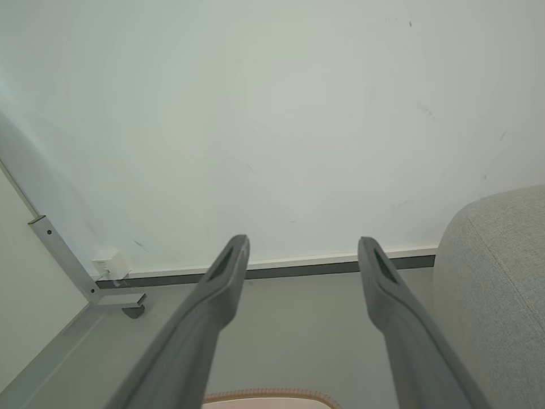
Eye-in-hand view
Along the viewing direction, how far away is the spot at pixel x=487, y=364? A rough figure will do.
10 inches
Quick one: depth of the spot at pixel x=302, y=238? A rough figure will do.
32 inches
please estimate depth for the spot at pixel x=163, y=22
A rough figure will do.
25 inches
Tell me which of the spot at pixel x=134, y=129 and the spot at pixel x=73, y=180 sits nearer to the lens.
the spot at pixel x=134, y=129
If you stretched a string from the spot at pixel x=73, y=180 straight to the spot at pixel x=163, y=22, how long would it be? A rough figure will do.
22 inches
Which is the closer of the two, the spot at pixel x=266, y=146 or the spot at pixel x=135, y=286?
the spot at pixel x=266, y=146
